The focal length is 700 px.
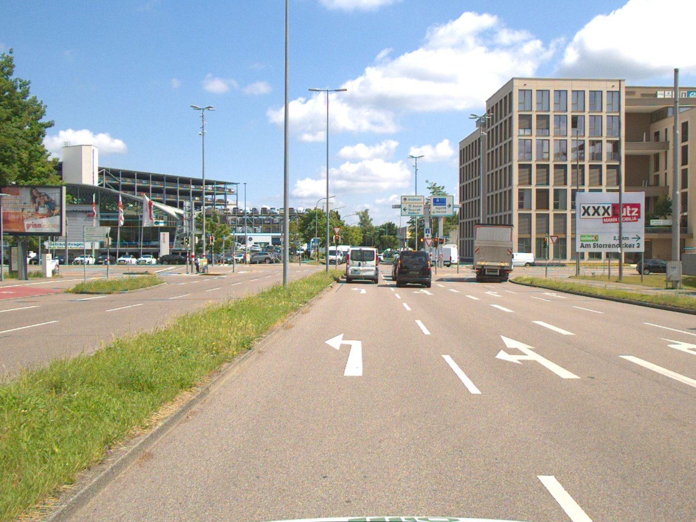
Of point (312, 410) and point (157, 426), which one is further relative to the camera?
point (312, 410)

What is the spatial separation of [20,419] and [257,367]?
4.44m

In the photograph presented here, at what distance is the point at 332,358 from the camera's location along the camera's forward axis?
1055 cm

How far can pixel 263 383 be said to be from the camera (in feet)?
28.0

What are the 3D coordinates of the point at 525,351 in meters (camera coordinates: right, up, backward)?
(2.90, -1.41, -11.42)

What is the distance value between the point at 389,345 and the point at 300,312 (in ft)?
19.2

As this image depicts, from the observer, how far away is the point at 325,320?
654 inches

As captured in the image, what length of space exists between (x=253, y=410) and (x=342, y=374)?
7.61 ft

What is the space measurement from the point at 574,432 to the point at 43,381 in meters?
5.28

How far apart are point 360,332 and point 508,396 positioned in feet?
21.3

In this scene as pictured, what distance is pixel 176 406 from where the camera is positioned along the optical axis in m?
6.68

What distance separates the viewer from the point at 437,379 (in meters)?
8.96

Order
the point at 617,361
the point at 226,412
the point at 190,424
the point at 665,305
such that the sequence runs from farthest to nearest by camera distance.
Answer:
1. the point at 665,305
2. the point at 617,361
3. the point at 226,412
4. the point at 190,424

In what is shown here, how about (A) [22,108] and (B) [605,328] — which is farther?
(A) [22,108]

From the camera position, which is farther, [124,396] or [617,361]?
[617,361]

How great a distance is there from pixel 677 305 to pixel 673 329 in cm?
726

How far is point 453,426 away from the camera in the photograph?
6.46 m

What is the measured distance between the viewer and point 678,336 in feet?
45.3

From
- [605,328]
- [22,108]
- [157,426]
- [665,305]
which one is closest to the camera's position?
[157,426]

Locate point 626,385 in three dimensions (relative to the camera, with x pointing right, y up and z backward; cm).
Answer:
(342, -146, -853)

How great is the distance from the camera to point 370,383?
28.5 feet

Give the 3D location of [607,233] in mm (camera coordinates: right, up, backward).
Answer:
(19067, 1943, -51096)

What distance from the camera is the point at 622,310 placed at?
20668 mm
